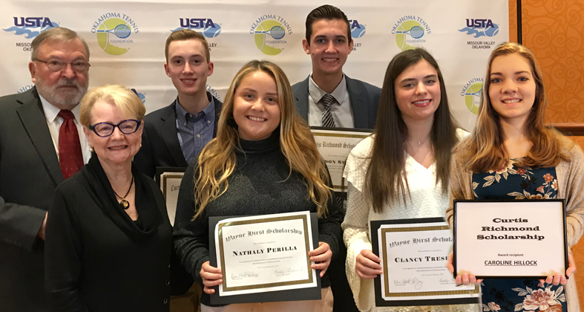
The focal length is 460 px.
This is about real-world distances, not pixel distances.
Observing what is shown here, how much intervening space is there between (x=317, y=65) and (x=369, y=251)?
148 cm

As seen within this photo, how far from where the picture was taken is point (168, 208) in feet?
9.18

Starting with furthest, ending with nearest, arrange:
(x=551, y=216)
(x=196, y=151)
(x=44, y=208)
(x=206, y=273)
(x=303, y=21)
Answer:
(x=303, y=21), (x=196, y=151), (x=44, y=208), (x=206, y=273), (x=551, y=216)

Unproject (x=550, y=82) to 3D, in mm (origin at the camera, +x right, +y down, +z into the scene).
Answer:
(2111, -604, 3763)

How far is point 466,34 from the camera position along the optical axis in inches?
144

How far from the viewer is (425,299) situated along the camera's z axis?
193cm

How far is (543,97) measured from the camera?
1.57m

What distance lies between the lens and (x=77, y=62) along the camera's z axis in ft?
9.11

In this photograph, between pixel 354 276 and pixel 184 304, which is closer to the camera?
pixel 354 276

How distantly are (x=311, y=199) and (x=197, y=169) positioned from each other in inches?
22.3

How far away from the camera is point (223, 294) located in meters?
1.96

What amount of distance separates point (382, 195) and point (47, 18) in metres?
2.87

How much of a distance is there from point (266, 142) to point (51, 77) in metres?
1.37

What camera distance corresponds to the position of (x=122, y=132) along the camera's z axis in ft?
6.72

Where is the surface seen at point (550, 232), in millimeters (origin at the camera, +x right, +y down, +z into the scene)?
(831, 245, 1482)

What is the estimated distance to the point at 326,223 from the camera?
2.22 meters

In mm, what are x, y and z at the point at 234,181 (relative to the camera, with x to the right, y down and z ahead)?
(-267, 120, 2155)

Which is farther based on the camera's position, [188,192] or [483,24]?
[483,24]

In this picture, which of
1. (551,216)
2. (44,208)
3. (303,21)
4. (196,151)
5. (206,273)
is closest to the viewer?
(551,216)

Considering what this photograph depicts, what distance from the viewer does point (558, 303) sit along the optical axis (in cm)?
162

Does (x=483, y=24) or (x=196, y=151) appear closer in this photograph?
(x=196, y=151)

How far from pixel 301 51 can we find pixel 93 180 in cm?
208

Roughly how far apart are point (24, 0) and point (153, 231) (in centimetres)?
238
